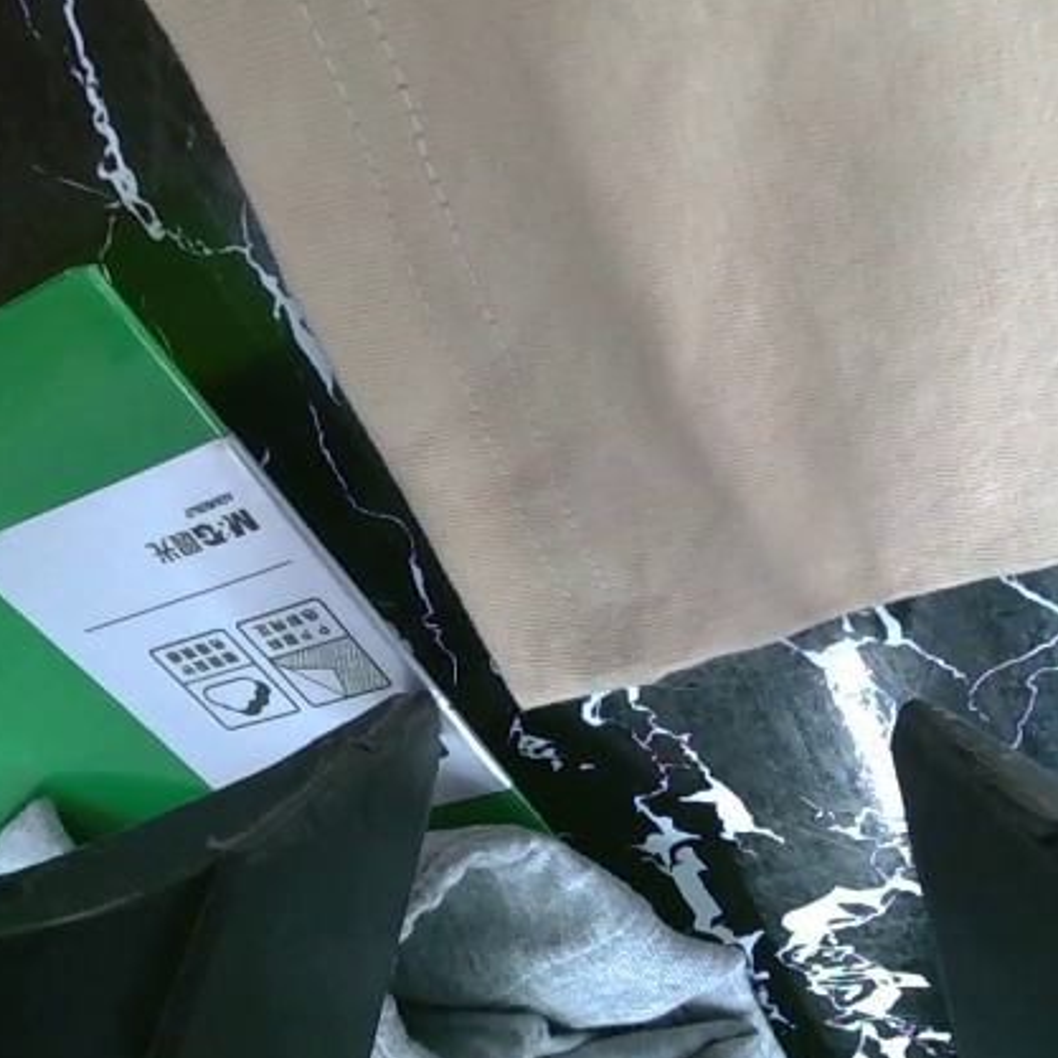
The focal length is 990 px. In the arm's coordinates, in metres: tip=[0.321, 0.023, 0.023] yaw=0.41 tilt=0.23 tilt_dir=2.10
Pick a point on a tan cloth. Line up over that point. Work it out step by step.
Tan cloth: at (749, 310)
Going straight down, the gripper lands at: (666, 678)
Gap right in the picture ≈ 0.010 m
Gap up in the picture ≈ 0.060 m
Picture right, in the arm's axes = (cos(yaw), sin(yaw)) = (cos(0.41), sin(0.41)) = (0.917, 0.399)
Picture up, in the arm's axes = (-sin(yaw), cos(yaw)) = (-0.399, 0.917)
Move = gap right × picture right + gap up × picture up = 0.010 × (0.917, 0.399) + 0.060 × (-0.399, 0.917) = (-0.015, 0.059) m
New position = tip + move = (0.321, 0.023) + (-0.015, 0.059) = (0.306, 0.082) m
Length of the move = √((-0.015)² + 0.059²) = 0.061 m
Lined up to begin with (within 0.02 m)? 0.061 ≥ 0.02, so no
